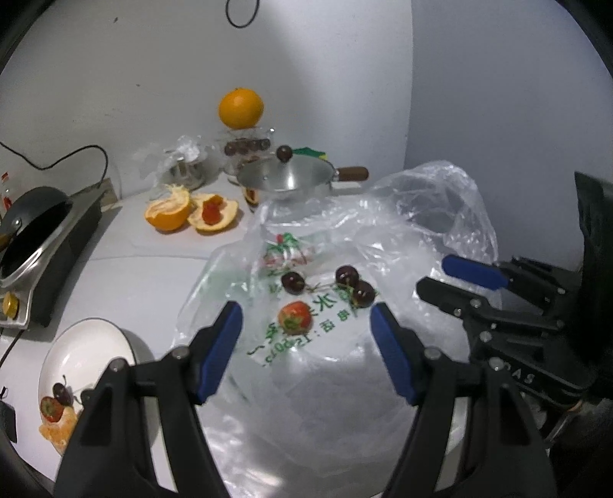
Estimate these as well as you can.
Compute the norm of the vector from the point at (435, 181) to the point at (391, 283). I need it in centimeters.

~12.7 centimeters

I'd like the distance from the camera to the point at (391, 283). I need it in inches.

Close to 10.3 inches.

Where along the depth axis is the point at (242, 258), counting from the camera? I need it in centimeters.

The depth is 22.1 centimeters.

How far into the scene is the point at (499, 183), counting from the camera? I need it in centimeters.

Maybe 30.2 centimeters.

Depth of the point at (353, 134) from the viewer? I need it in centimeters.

Approximately 65.5 centimeters.

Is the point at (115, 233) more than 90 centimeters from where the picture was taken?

no

